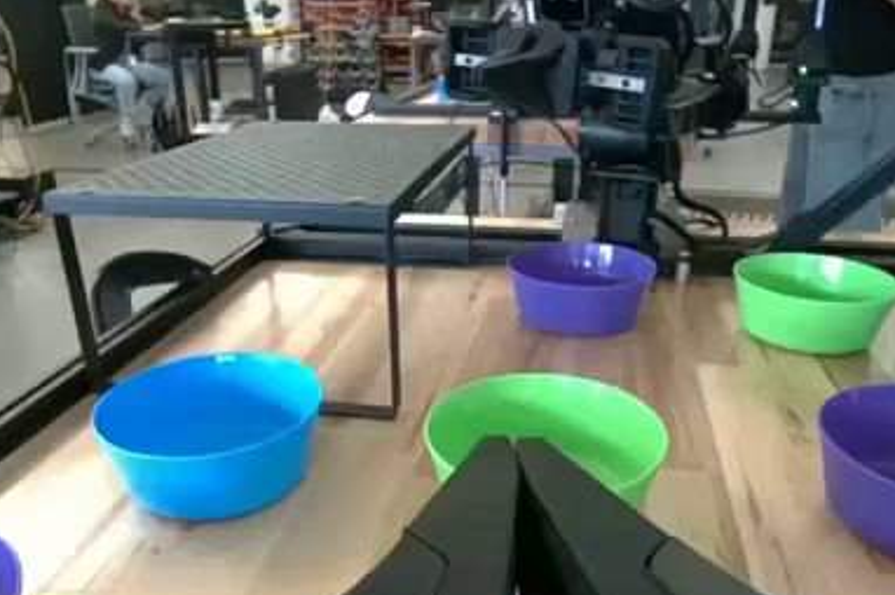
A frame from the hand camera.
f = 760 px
Input: is the blue bowl at (207, 418) thinner than 6.3 centimetres across
Reply YES or NO.
Output: NO.
Input: If I'm looking through this camera, how far away is the blue bowl at (207, 418)? A rough figure will do.
Output: 45 centimetres.
